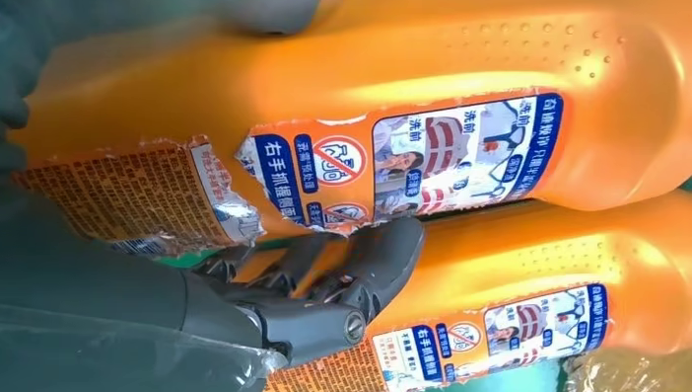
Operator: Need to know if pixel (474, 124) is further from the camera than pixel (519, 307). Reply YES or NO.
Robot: NO
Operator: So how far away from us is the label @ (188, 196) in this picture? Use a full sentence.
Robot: The picture puts the label @ (188, 196) at a depth of 0.116 meters.
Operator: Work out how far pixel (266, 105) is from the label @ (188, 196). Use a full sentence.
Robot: The segment joining pixel (266, 105) and the label @ (188, 196) has a length of 0.033 meters.
